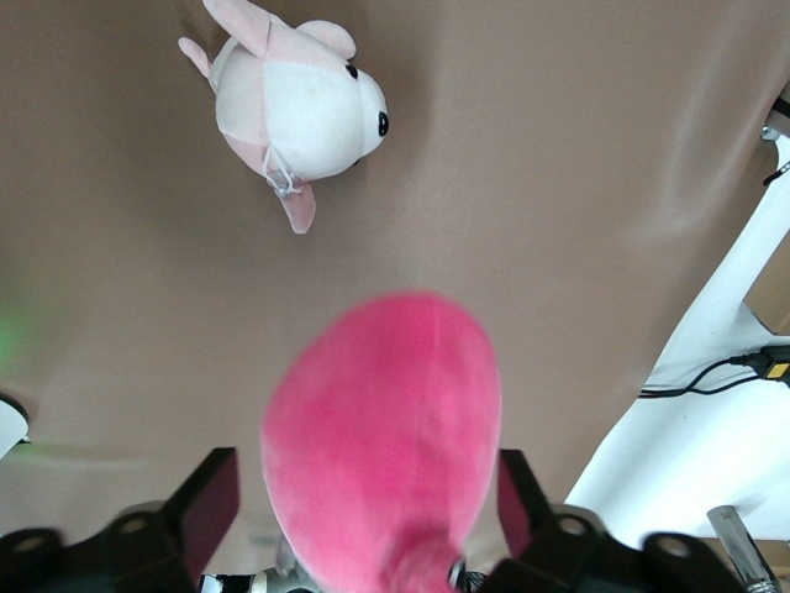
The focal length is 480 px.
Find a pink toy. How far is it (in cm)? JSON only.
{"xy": [379, 429], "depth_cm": 18.1}
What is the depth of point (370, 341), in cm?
22.6
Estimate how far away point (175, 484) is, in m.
0.852
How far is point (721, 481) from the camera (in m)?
0.949
